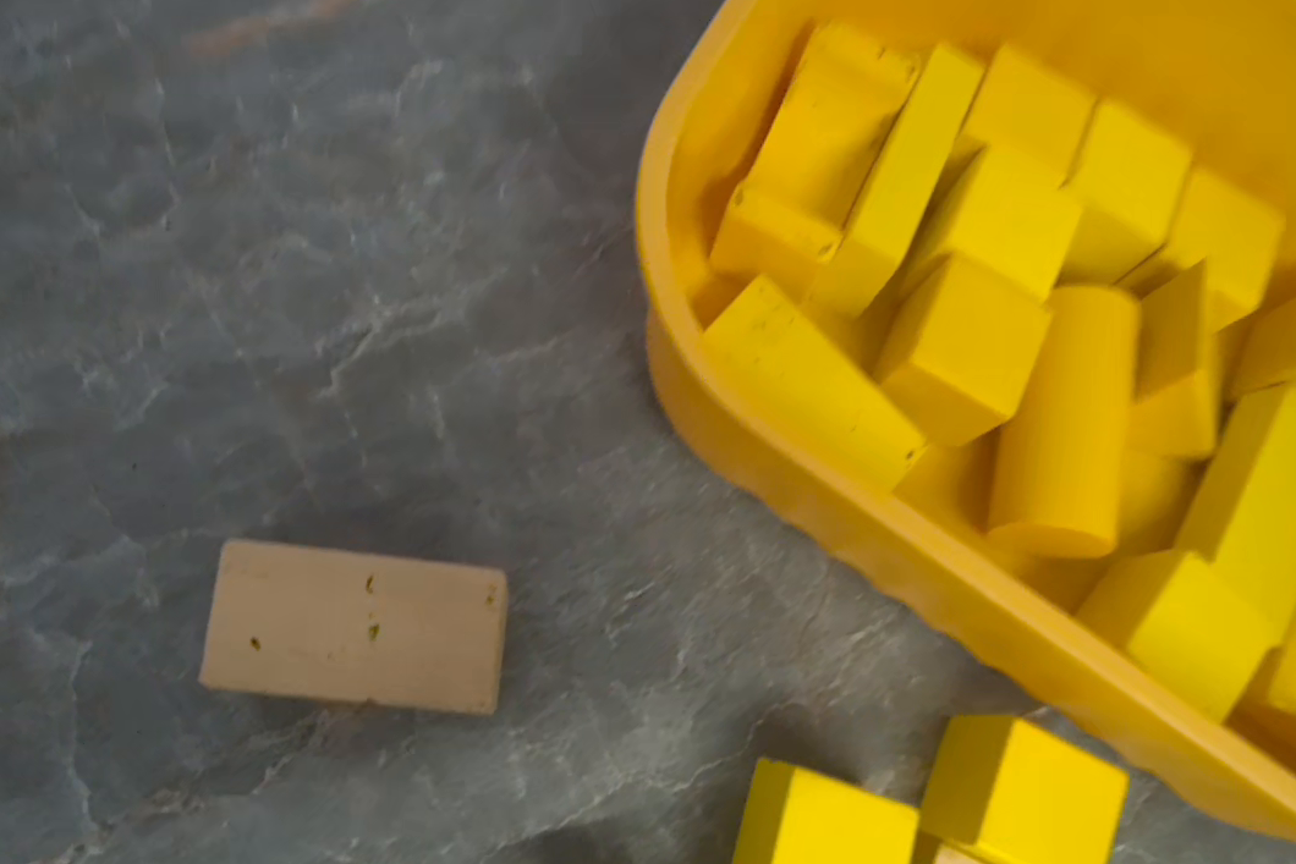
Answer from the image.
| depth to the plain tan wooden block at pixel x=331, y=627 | 6.8 in |
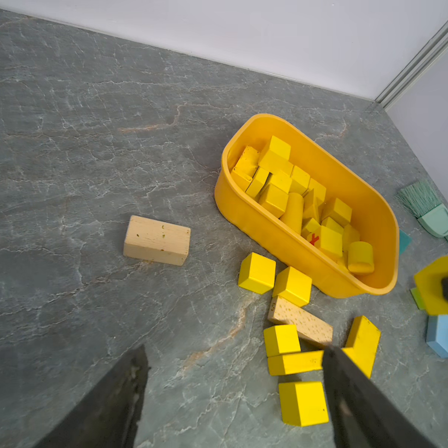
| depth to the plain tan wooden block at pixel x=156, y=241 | 9.5 in |
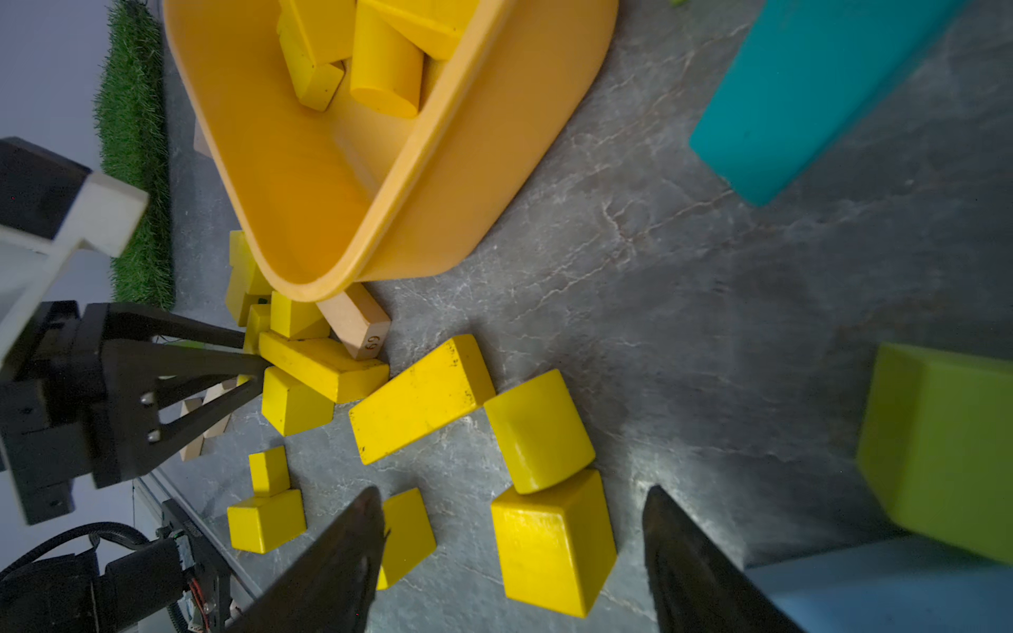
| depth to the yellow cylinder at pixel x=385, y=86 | 6.0 in |
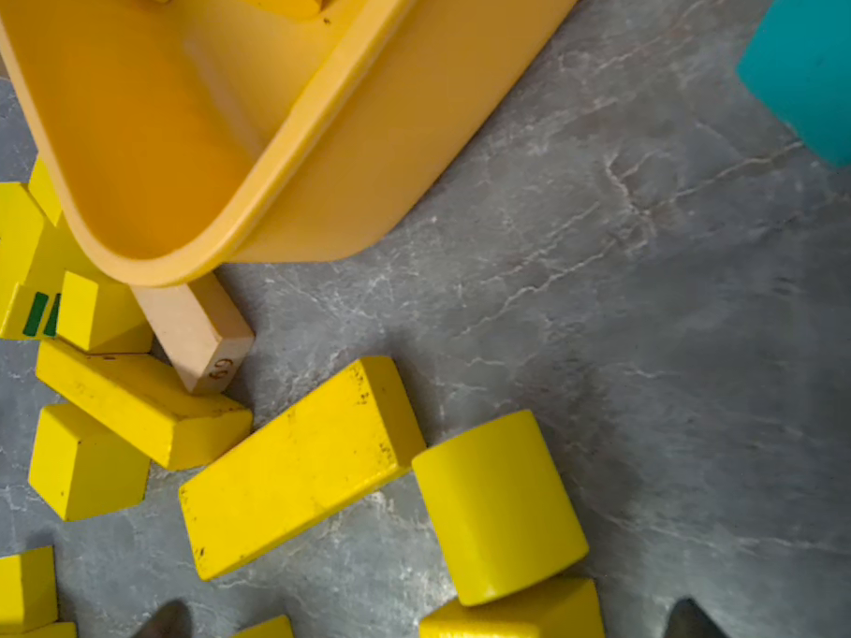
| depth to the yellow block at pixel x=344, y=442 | 6.6 in |
